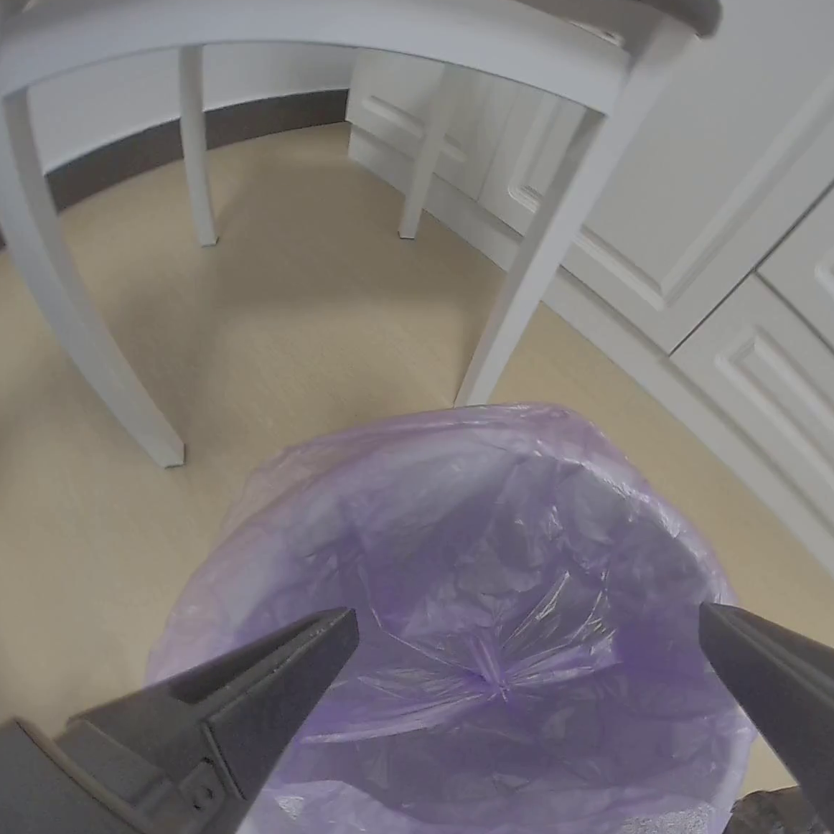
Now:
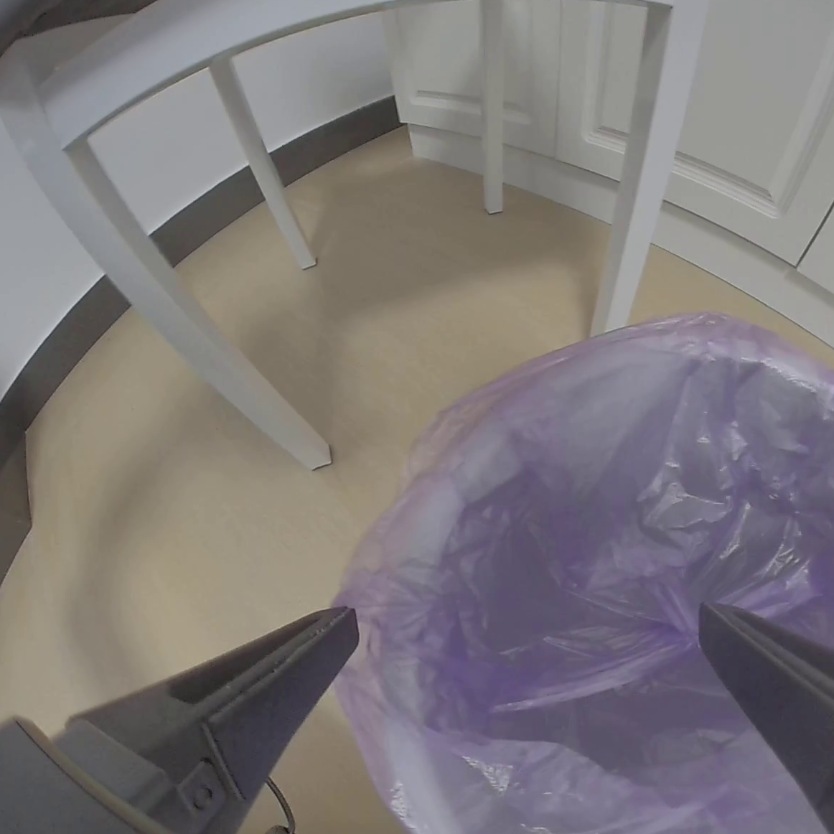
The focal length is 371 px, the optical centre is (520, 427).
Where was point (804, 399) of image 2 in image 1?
[614, 502]
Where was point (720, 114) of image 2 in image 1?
[635, 206]
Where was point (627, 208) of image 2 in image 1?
[517, 278]
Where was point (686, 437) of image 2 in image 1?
[506, 517]
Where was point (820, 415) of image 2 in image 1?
[626, 517]
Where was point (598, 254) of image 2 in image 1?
[492, 304]
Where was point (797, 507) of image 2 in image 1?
[606, 585]
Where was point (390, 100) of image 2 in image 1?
[343, 92]
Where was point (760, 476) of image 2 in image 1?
[572, 557]
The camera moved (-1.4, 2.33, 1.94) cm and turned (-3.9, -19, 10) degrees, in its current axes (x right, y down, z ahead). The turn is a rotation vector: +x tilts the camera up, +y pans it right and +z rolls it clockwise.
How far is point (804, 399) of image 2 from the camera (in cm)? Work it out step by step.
In image 1: (614, 502)
Lens distortion: too large to triangulate
Depth by eye ≈ 13.8 cm
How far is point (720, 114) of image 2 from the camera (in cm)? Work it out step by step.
In image 1: (635, 206)
Lens distortion: too large to triangulate
Depth by eye ≈ 32.8 cm
